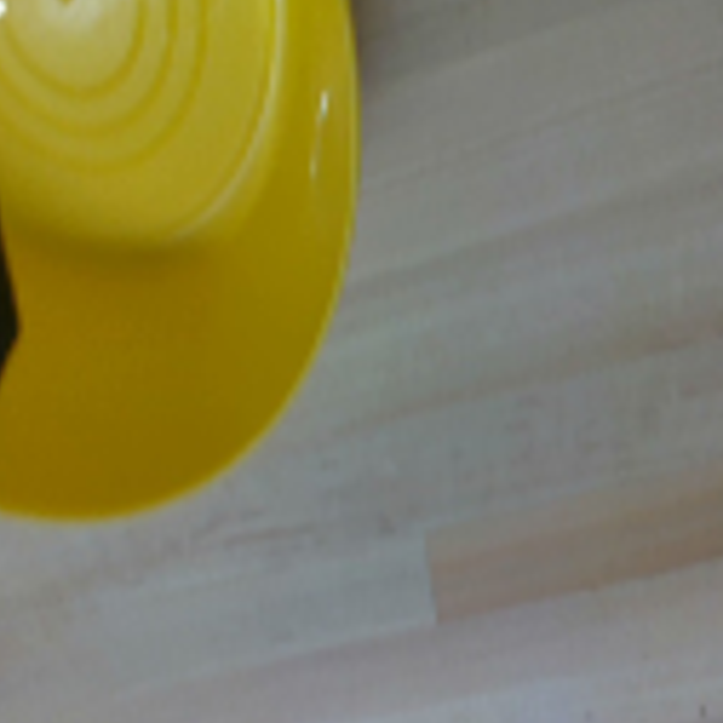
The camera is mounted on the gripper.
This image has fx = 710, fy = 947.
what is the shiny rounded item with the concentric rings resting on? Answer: The yellow rounded item is on the pale wood-grain surface.
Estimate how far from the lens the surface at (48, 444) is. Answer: 15.2 cm.
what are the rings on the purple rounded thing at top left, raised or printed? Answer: it's yellow, not purple
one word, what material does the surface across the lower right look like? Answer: wood
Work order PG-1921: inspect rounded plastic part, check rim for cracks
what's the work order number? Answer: PG-1921
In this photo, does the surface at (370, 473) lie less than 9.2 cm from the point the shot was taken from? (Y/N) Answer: N.
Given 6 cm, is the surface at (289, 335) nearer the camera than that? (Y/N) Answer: N.
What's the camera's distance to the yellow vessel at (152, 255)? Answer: 17.1 cm.
